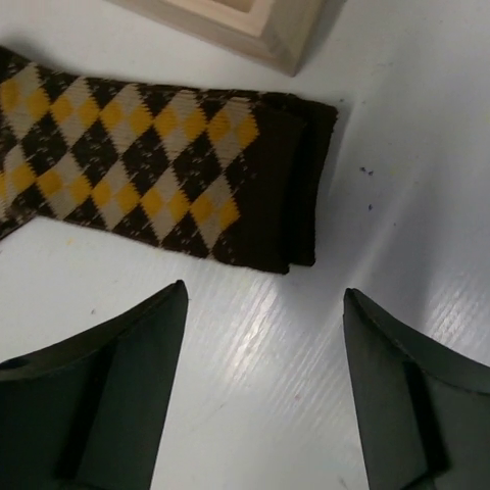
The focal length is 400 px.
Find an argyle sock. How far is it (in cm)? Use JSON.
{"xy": [205, 174], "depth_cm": 18.8}
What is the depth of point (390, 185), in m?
0.174
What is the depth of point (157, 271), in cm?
21.3
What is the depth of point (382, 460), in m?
0.094
